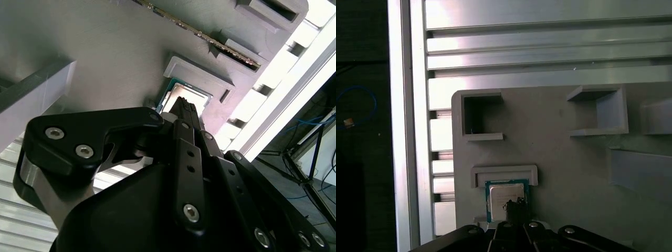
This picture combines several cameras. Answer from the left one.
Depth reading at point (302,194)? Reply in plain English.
Roughly 155.8 cm from the viewpoint.

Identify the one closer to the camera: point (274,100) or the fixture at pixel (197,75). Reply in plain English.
I'd say the fixture at pixel (197,75).

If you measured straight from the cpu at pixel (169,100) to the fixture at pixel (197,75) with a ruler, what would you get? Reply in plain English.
About 3.0 cm.

